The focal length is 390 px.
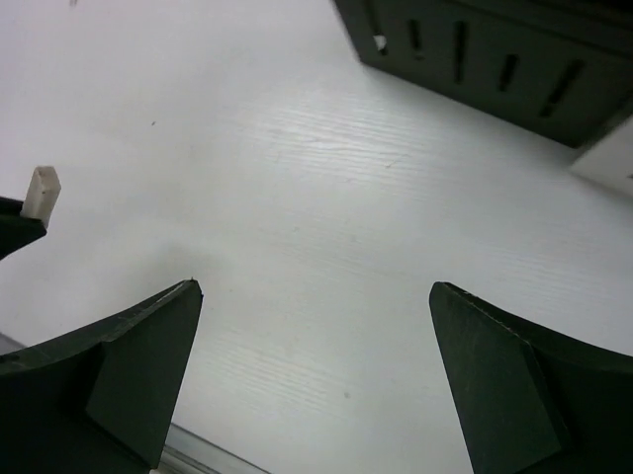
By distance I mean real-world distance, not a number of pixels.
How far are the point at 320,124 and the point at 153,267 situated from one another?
22.1 cm

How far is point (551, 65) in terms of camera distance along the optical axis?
0.204 m

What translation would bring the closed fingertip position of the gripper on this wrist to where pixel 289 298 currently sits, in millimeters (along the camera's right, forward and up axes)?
(-21, 200, -36)

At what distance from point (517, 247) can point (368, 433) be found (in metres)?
0.190

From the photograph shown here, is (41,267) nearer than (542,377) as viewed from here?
No

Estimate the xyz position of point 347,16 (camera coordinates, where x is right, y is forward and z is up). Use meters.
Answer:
(0.024, 0.270, 0.153)

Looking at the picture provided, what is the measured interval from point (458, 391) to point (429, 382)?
0.662ft

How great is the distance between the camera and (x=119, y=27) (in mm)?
440

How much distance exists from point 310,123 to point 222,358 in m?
0.234

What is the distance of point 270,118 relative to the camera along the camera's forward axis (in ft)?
1.207

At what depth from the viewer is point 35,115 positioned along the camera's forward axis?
1.557 ft

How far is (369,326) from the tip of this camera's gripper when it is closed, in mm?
189

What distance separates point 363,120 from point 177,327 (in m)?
0.263

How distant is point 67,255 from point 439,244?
40.2cm

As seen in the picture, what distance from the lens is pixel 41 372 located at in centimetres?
6.6

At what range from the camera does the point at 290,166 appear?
1.173 feet

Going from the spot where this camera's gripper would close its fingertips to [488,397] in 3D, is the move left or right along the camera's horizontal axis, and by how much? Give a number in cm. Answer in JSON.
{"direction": "right", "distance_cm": 4.5}

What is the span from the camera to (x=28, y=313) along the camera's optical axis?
45.4 centimetres

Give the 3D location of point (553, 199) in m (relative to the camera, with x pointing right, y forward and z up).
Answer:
(0.178, 0.286, 0.026)

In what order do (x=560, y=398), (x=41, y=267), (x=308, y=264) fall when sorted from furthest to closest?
(x=41, y=267) > (x=308, y=264) > (x=560, y=398)

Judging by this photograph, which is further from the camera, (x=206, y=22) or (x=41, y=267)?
(x=41, y=267)

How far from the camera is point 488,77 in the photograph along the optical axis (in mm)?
249

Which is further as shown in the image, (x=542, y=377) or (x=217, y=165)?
(x=217, y=165)

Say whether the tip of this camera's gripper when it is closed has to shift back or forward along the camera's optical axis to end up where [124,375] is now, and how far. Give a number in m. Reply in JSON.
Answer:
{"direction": "back", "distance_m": 0.056}

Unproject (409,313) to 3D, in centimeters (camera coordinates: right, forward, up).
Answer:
(7.8, 31.4, -6.3)

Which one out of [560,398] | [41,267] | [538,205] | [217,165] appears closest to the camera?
[560,398]

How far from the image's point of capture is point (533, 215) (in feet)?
0.949
